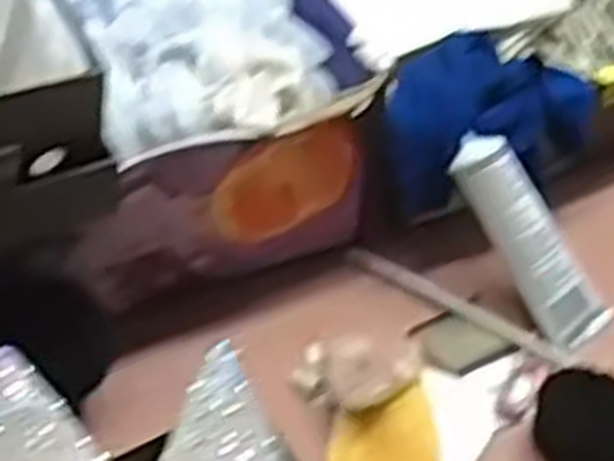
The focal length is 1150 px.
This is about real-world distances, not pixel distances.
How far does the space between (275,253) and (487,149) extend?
151 millimetres

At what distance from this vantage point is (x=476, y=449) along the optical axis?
68.2 centimetres

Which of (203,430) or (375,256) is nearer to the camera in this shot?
(203,430)

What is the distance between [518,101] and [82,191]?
0.278m

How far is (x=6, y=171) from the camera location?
56.6 cm

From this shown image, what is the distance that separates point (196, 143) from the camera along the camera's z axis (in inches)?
26.33

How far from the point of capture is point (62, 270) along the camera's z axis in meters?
0.677

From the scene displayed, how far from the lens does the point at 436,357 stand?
0.723 m

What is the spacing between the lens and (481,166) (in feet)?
2.393

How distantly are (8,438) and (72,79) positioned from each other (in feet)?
0.645

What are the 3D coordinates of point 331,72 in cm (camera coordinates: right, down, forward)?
(1.5, -10.0, 73.1)

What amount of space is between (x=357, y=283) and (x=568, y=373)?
0.498 ft

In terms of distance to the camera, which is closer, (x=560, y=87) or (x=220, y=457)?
(x=220, y=457)

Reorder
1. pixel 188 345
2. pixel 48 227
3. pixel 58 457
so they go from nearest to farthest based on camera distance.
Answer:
pixel 58 457
pixel 48 227
pixel 188 345

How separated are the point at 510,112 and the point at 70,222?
283mm

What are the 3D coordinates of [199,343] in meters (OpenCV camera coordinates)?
(-0.068, 0.072, 0.730)

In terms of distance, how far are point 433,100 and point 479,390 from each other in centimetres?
18.6

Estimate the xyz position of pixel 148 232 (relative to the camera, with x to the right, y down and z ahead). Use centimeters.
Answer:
(-9.6, 0.1, 69.2)

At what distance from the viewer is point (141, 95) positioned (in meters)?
0.684

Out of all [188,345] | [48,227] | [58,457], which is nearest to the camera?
[58,457]

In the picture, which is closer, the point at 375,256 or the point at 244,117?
the point at 244,117

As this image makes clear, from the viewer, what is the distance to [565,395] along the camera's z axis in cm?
69.7

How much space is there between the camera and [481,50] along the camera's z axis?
0.794 metres
